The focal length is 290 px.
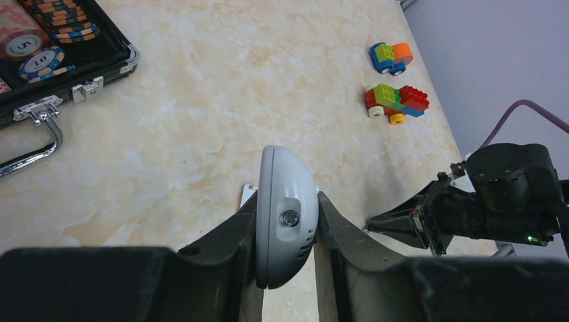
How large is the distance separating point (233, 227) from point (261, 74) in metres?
0.36

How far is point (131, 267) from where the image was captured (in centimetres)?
3.3

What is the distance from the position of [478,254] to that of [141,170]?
0.69 metres

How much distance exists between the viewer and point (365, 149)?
51.3cm

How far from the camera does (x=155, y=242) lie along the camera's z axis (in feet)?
0.92

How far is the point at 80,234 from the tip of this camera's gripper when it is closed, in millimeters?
211

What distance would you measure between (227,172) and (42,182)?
0.17 m

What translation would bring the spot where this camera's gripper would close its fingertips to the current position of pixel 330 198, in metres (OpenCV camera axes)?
(0.061, 0.036, 0.280)

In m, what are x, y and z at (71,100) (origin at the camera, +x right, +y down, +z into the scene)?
(-0.201, -0.055, 0.265)

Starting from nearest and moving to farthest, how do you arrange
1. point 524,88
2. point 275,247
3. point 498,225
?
point 275,247, point 498,225, point 524,88

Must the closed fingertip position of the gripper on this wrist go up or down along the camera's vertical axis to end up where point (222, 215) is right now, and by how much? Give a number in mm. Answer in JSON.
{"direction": "down", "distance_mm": 42}

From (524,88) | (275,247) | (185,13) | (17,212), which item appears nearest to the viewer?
(275,247)

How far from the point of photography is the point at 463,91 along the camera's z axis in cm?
76.8

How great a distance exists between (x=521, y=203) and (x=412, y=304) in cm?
35.4

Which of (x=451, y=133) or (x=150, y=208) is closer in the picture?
(x=150, y=208)

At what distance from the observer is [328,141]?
464 mm

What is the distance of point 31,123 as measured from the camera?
0.25m

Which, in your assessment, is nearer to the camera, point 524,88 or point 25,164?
point 25,164

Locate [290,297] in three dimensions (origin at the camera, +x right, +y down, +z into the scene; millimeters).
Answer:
(2, 162, 343)

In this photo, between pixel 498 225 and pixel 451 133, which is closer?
pixel 498 225

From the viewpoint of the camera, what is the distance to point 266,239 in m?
0.10

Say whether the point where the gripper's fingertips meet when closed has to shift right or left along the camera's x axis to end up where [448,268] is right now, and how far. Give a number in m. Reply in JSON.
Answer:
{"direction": "right", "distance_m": 0.018}

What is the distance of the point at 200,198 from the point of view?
31.8 centimetres

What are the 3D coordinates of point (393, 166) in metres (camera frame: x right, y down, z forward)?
(0.197, 0.011, 0.547)

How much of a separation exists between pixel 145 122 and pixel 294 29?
0.32m

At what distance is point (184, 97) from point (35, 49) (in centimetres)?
13.7

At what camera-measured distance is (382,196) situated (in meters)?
0.50
